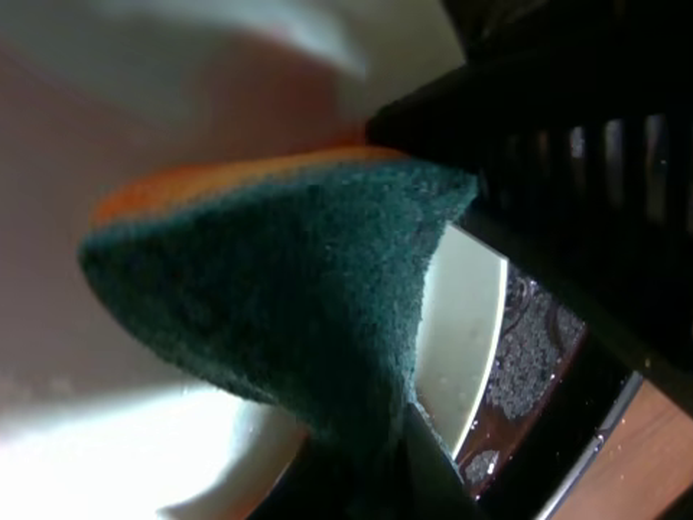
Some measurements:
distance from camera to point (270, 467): 12 cm.
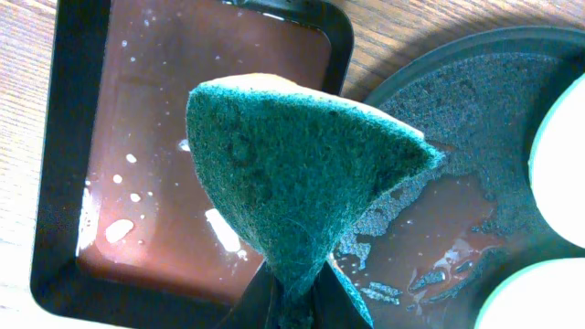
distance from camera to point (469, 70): 24 cm.
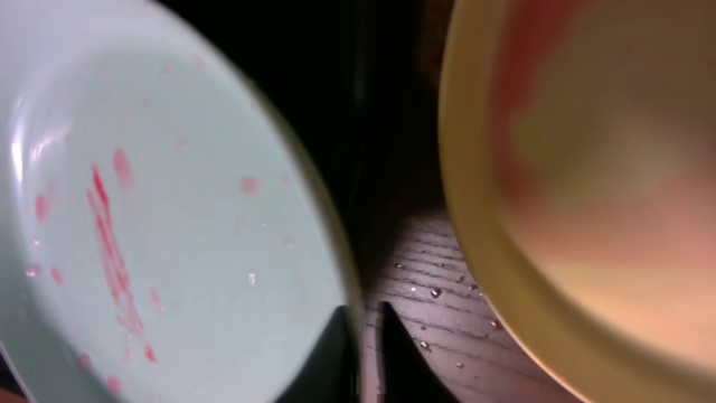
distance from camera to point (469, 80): 9 cm.
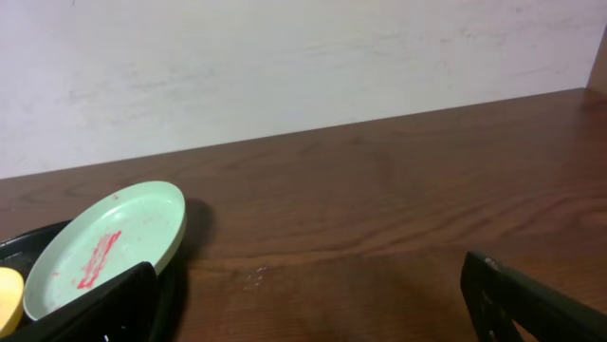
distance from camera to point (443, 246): 32 cm.
